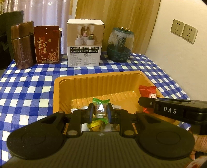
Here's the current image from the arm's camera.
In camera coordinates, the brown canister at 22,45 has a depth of 0.268 m.
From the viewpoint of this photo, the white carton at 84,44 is 0.339 m away.
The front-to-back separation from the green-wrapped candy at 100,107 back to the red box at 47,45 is 0.188 m.
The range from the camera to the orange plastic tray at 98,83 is 0.273 m.
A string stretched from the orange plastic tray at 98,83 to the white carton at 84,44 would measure 0.167 m.
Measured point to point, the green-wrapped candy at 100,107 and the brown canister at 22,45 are 0.382 m apart.
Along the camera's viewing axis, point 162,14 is 0.422 m out.
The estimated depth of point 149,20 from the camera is 0.480 m.
